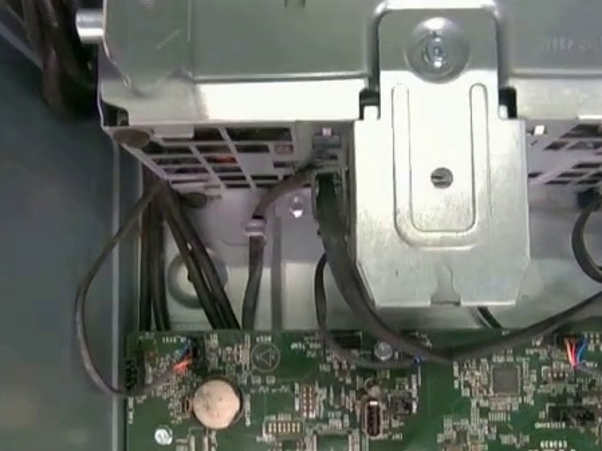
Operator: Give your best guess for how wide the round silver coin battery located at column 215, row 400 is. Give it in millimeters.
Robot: Something like 21 mm.
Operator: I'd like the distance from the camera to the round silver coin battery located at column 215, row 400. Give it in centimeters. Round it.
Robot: Looks like 22 cm.
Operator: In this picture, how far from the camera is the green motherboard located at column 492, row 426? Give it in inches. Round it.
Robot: It's 9 in away.
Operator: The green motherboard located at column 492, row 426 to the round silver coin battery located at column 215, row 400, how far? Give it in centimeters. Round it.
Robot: They're about 12 cm apart.
